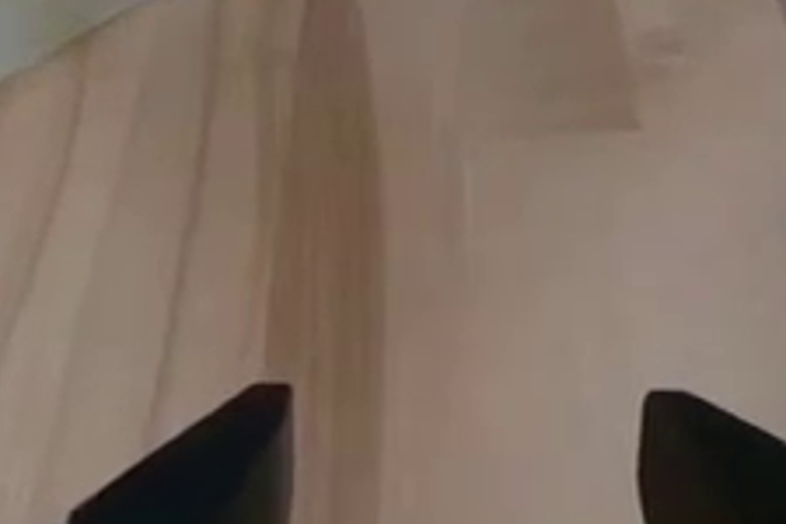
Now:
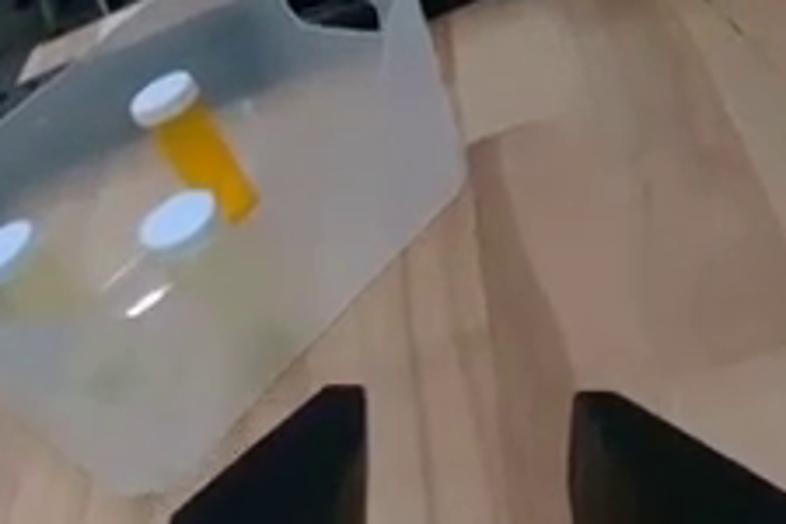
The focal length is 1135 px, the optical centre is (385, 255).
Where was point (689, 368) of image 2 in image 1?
[493, 133]
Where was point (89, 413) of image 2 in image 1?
out of view
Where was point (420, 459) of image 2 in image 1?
[196, 160]
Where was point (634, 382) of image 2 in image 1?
[434, 134]
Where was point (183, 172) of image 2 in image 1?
out of view
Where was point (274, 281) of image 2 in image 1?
out of view
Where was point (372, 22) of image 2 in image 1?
out of view
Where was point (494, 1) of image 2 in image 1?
out of view
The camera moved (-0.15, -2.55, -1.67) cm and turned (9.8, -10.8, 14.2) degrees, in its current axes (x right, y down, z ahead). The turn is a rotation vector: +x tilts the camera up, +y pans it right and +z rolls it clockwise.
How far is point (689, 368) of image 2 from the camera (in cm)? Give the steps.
Match in image 1: (493, 133)
Lens distortion: small
Corrected for the turn = (493, 133) rotated by (-9.8, 10.8, -14.2) degrees = (702, 275)
Shift in y = 275 − 368 = -93 px
Pixels from centre = 275 − 255 = 20 px
Depth = (focal length × move down − pixels from centre × move ahead) ÷ shift = (1135 × (-2.55) − 20 × (-1.67)) ÷ (-93) = (-2894.25 − (-33.4)) ÷ (-93) = -2860.85 ÷ (-93) = 30.8 cm
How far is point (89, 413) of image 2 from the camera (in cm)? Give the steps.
Match in image 1: out of view, so can't triangulate
Depth by eye ≈ 34.5 cm
